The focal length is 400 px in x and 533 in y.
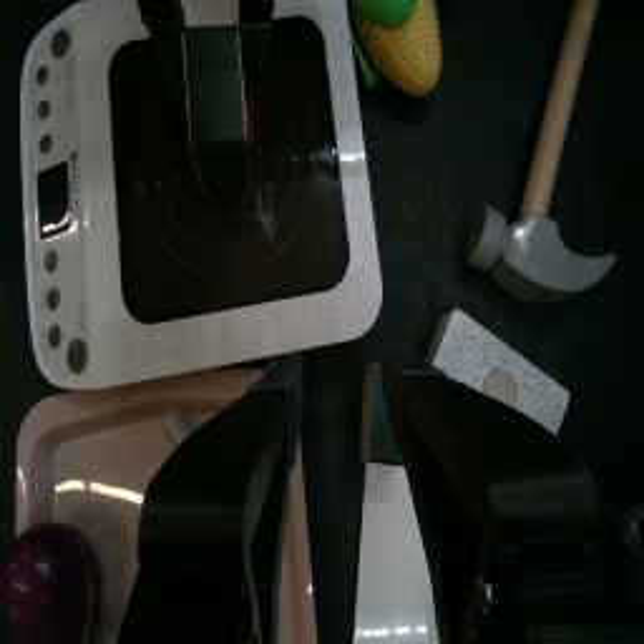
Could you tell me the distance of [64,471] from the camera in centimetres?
22.8

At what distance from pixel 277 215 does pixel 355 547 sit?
0.485 ft

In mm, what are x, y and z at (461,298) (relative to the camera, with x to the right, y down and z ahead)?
(87, -10, 249)

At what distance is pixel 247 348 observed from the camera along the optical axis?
0.652ft

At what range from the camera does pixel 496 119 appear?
26.5 cm

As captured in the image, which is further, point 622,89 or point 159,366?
point 622,89

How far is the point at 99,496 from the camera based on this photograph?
0.227 metres

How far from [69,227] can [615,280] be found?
327 millimetres

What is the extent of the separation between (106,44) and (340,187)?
141 millimetres

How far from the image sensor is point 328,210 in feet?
0.681

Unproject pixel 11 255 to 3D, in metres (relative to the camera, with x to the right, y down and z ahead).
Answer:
(-0.195, -0.030, 0.243)

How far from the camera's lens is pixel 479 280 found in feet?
0.823

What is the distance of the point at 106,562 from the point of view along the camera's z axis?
223 millimetres

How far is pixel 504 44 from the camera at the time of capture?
273mm

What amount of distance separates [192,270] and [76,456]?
0.374 ft

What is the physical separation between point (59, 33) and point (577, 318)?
0.333 m

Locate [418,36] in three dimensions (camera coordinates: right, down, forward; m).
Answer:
(0.057, -0.127, 0.235)

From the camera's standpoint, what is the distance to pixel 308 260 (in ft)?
0.673

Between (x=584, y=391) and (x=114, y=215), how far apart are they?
0.285 m

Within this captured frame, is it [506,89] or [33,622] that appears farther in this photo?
[506,89]
